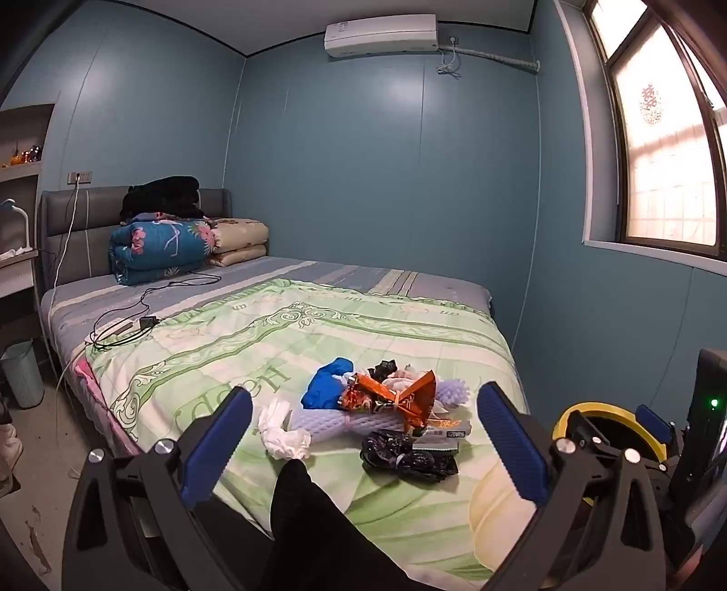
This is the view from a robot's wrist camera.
What's farther from the viewpoint: the orange snack wrapper located at (390, 398) or the black plastic bag located at (405, 457)?
the orange snack wrapper
What's farther from the viewpoint: the dark-clothed limb located at (299, 509) or the green bedspread located at (272, 336)?
the green bedspread
What's farther from the viewpoint: the point at (275, 165) or the white tissue located at (281, 431)?
the point at (275, 165)
What's farther from the viewpoint: the point at (497, 112) or the point at (302, 192)?
the point at (302, 192)
What's farther from the viewpoint: the point at (532, 98) or the point at (327, 120)?
the point at (327, 120)
